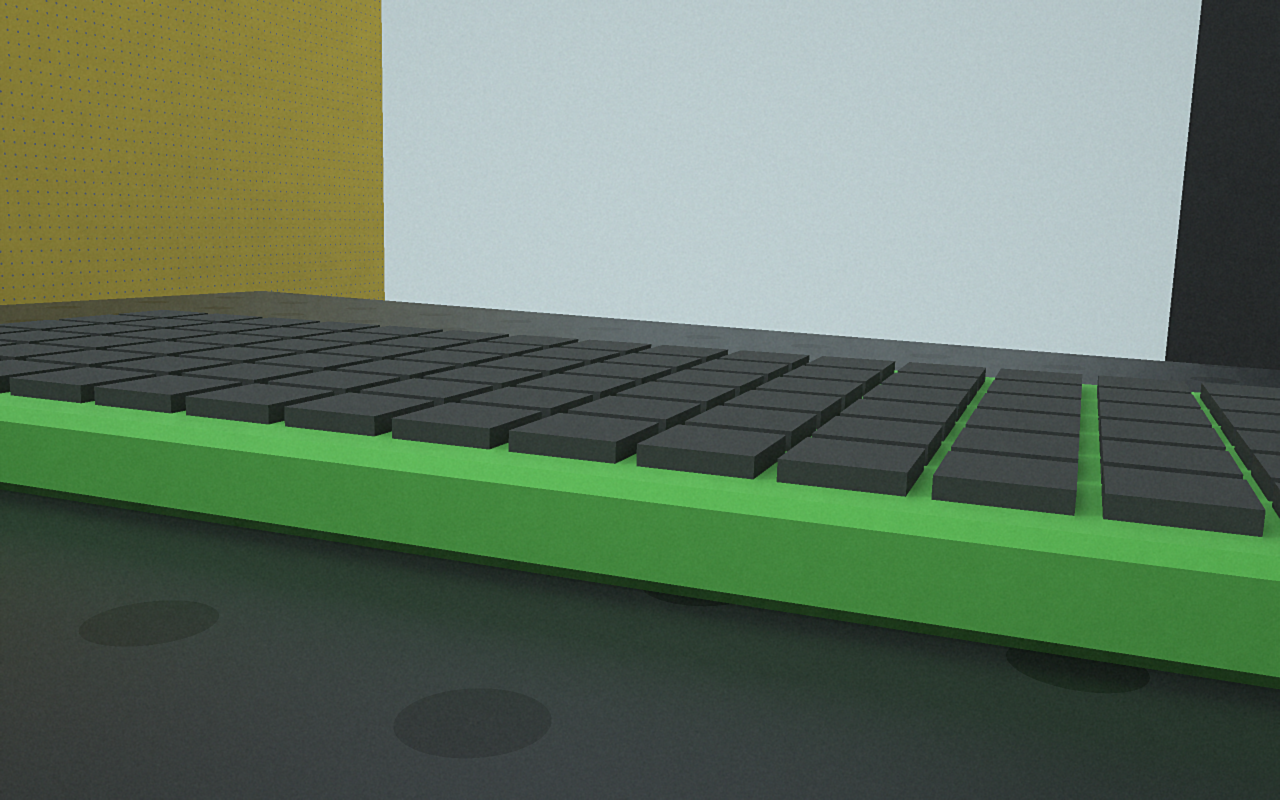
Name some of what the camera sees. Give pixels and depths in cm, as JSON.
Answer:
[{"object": "keyboard", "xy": [694, 483], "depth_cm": 13.8}]

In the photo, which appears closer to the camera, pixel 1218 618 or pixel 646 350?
pixel 1218 618

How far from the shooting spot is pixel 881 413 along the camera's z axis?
0.175 meters

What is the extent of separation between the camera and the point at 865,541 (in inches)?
5.00

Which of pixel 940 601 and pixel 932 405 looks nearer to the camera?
pixel 940 601

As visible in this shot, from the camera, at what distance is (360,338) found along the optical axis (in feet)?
0.849

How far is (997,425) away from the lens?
0.547 feet

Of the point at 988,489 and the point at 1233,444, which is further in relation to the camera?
the point at 1233,444

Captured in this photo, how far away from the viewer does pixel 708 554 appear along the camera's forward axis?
134 millimetres

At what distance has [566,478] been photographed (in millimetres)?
142

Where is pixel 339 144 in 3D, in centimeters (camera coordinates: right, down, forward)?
(-123.2, -104.7, 456.2)

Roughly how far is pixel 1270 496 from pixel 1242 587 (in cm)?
2.9

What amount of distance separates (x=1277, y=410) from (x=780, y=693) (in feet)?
0.409

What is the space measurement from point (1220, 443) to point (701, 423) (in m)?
0.073

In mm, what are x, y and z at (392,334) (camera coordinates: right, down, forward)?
(-60, -16, 271)

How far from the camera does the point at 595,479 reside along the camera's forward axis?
0.461 feet

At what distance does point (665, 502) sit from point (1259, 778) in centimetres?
6.7

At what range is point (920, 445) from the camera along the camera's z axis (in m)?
0.151
